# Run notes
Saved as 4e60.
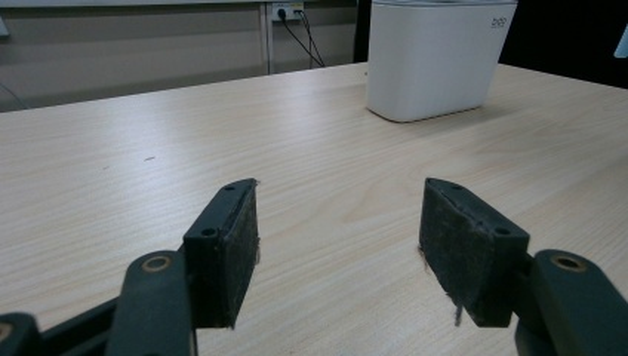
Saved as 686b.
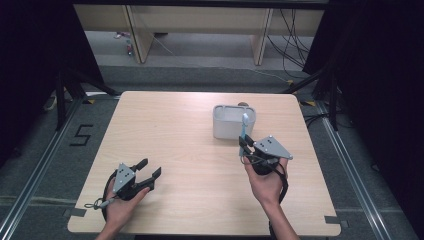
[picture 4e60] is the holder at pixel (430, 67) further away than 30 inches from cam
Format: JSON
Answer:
{"estimate": false}
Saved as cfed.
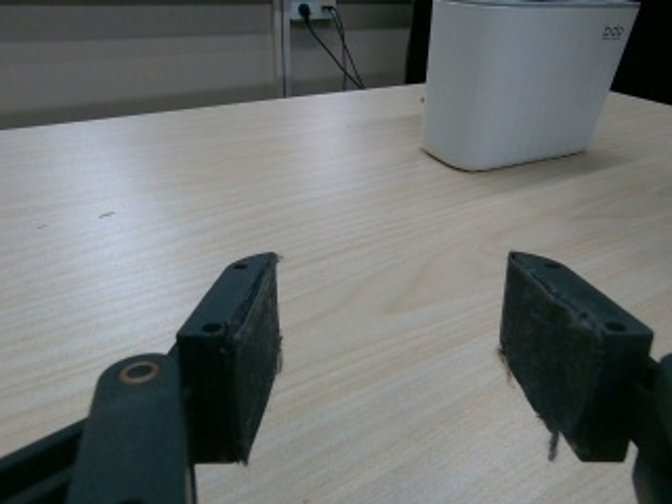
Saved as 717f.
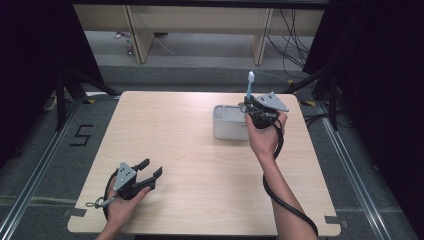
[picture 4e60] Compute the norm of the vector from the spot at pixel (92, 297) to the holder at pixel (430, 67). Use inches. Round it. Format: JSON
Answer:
{"estimate_in": 12}
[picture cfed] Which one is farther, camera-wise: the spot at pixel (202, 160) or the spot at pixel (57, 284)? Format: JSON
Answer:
{"estimate": "spot at pixel (202, 160)"}
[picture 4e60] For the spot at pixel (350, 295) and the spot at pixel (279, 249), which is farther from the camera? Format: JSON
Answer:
{"estimate": "spot at pixel (279, 249)"}
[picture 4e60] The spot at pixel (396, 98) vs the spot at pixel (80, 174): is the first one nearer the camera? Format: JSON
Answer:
{"estimate": false}
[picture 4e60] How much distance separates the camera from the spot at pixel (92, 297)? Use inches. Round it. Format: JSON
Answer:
{"estimate_in": 6}
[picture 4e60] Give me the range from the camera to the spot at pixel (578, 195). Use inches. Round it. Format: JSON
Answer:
{"estimate_in": 9}
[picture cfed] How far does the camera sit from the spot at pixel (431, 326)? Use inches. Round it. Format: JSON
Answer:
{"estimate_in": 8}
